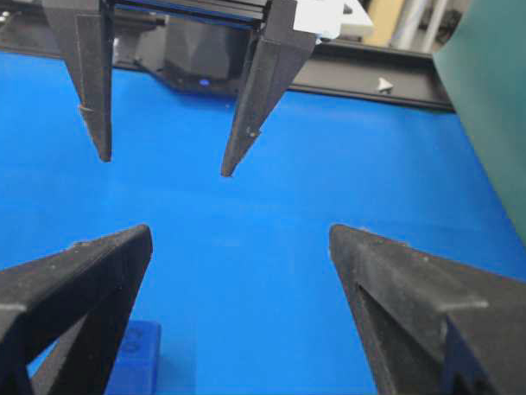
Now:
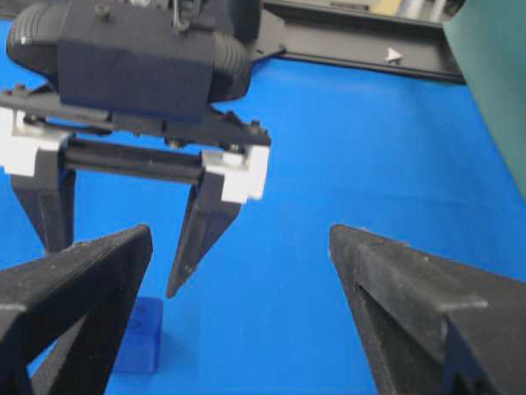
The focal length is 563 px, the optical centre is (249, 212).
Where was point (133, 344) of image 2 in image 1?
[131, 364]
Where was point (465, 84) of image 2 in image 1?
[454, 112]
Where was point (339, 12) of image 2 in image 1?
[332, 43]
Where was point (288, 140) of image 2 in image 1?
[282, 167]
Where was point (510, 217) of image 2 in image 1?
[499, 241]
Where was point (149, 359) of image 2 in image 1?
[147, 379]
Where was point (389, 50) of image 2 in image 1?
[381, 80]
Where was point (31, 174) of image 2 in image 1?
moved
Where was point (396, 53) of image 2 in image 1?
[388, 82]
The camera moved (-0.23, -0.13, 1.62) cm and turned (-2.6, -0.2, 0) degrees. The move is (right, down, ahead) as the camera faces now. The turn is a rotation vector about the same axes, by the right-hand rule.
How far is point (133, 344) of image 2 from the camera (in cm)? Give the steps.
In image 1: (131, 364)
Lens distortion: small
Corrected for the turn = (131, 364) rotated by (2.6, 0.2, 0) degrees = (134, 337)
Shift in y = 337 − 344 = -7 px, too small to triangulate
Depth ≈ 38.8 cm
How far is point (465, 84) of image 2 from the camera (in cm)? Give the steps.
In image 1: (454, 112)
Lens distortion: small
Corrected for the turn = (454, 112) rotated by (2.6, 0.2, 0) degrees = (458, 85)
Shift in x = 458 − 465 = -7 px, too small to triangulate
Depth ≈ 77.2 cm
